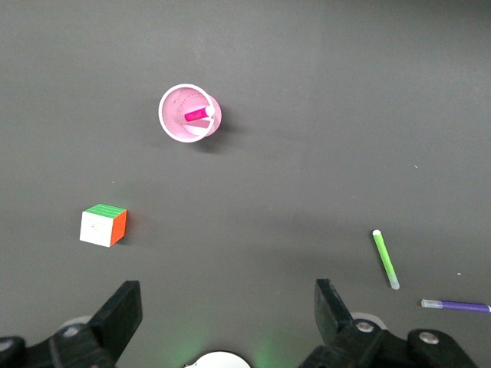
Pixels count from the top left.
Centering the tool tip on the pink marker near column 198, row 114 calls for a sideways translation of 2.8 inches left.
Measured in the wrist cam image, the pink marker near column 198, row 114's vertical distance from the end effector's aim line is 6.0 inches up.
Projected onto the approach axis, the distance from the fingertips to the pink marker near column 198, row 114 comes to 13.0 inches.
